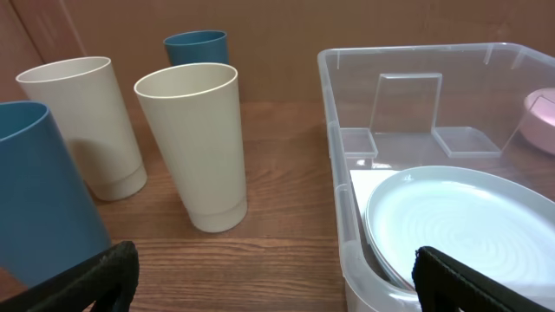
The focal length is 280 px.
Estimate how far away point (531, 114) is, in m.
0.361
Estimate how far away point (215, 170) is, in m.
0.262
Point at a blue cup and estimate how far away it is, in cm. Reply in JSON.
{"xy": [53, 230], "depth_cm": 21.9}
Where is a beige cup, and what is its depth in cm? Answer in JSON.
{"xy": [199, 99], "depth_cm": 21.8}
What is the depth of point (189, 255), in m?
0.292
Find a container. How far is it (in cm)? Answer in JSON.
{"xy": [427, 108], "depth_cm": 43.7}
